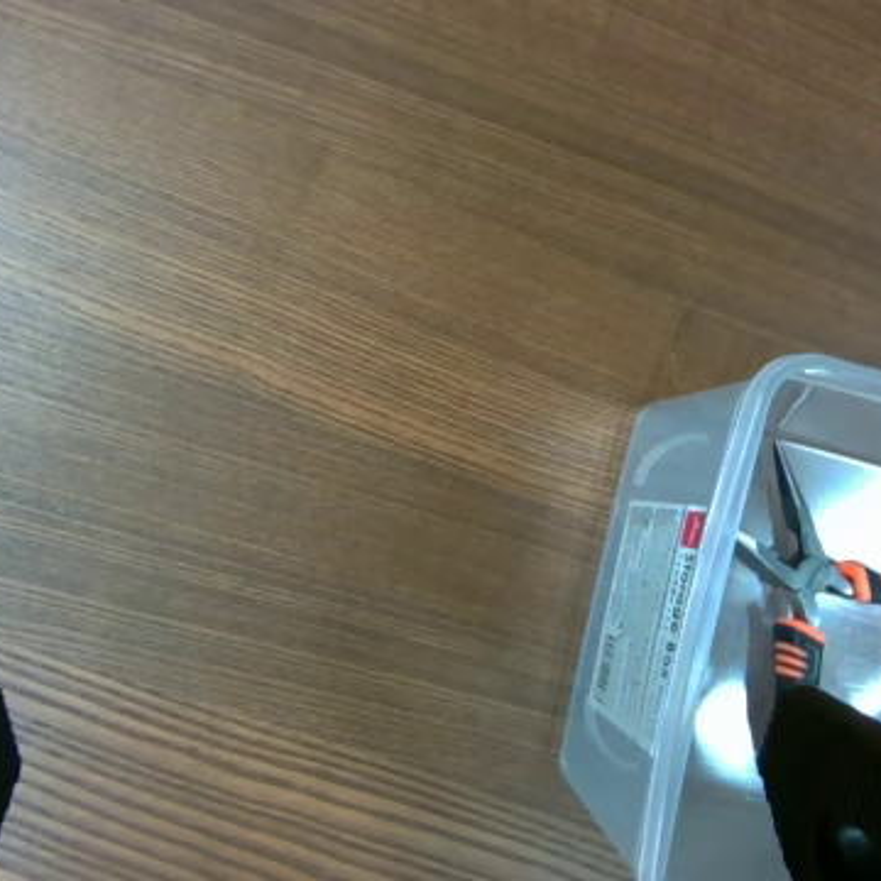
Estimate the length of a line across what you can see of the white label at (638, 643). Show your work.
Real span: about 7.9 cm
Edges: (621, 727), (668, 504)
Span in pixels = sqrt((668 - 621)^2 + (727 - 504)^2) = 228 px
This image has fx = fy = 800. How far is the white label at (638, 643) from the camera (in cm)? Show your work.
Depth = focal length * real span / span in pixels = 800 * 7.9 / 228 = 27.7 cm
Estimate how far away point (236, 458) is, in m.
0.308
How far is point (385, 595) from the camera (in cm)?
31.8
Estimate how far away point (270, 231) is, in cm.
31.1
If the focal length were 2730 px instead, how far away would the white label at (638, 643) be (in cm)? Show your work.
Depth = focal length * real span / span in pixels = 2730 * 7.9 / 228 = 94.6 cm
